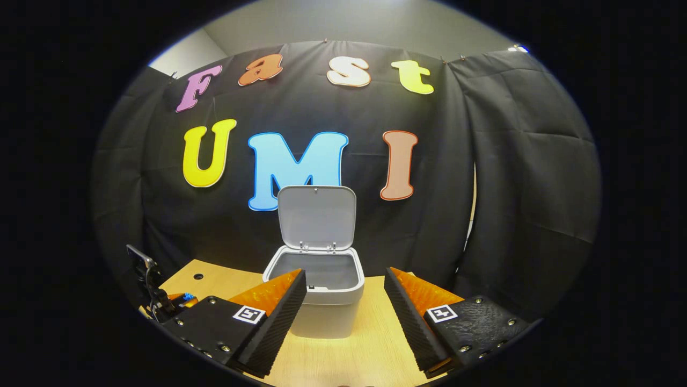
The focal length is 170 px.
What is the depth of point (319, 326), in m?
0.292
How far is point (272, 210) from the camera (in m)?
0.537
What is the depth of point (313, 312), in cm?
27.9
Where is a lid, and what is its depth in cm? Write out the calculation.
Position in the image: (315, 208)
Edge pixels: (279, 218), (355, 218)
Span in pixels = 355 - 279 = 76 px
Physical span ≈ 18.6 cm
Depth = focal length × physical span / span in pixels = 170 × 18.6 / 76 = 41.6 cm
